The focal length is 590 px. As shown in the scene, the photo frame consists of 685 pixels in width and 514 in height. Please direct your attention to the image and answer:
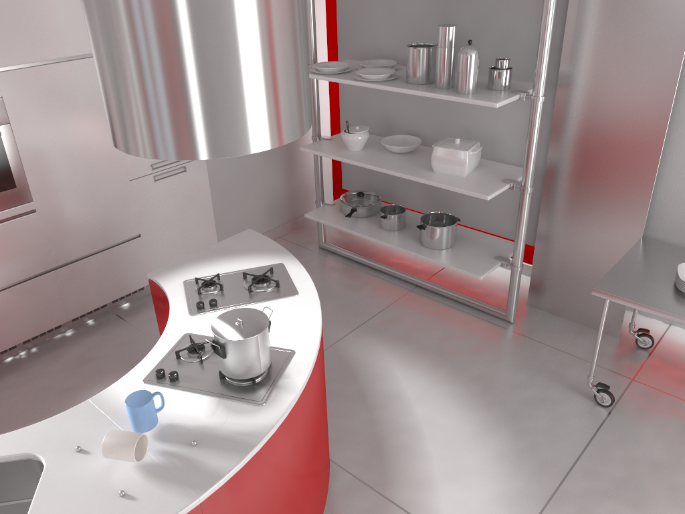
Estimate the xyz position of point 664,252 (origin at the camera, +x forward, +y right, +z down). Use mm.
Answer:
(3132, 1701, -23)

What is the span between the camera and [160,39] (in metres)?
1.52

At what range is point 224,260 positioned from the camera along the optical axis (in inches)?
109

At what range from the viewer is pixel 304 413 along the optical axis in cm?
203

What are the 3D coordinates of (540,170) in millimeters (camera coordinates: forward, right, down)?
(3619, 1210, -524)

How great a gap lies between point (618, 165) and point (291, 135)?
219cm

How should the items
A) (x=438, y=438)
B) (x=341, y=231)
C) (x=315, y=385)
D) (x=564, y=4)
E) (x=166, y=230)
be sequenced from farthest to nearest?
(x=341, y=231)
(x=166, y=230)
(x=564, y=4)
(x=438, y=438)
(x=315, y=385)

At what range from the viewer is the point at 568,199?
3.49 meters

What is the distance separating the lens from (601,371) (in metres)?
3.34

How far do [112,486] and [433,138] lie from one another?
10.1 feet

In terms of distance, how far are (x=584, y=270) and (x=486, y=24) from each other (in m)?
1.58

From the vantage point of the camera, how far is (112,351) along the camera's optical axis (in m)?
3.65

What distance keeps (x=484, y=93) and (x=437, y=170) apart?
0.56m

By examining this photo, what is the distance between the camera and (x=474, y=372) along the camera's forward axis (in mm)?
3370

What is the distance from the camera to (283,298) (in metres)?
2.47

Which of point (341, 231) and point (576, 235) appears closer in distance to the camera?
point (576, 235)

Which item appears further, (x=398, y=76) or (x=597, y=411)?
(x=398, y=76)

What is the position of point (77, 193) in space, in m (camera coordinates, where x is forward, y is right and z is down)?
(3.58, -1.60, -0.38)

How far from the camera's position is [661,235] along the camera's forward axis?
328cm

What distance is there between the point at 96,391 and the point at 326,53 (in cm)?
308

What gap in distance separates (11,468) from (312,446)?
97cm

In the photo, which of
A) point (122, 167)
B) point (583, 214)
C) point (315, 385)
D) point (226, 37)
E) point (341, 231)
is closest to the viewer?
point (226, 37)
